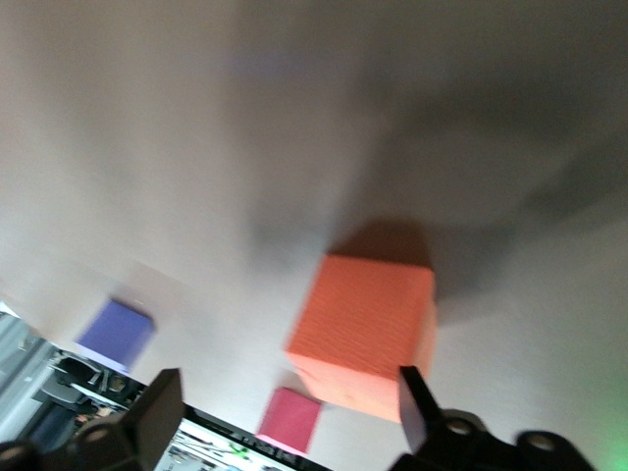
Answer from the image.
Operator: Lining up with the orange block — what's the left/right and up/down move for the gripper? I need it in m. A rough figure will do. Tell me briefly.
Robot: Just 0.03 metres right and 0.02 metres up.
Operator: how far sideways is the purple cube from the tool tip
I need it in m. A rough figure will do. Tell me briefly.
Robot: Roughly 0.22 metres left.
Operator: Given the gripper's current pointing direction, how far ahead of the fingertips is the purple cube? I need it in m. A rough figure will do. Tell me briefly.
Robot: 0.27 metres ahead.
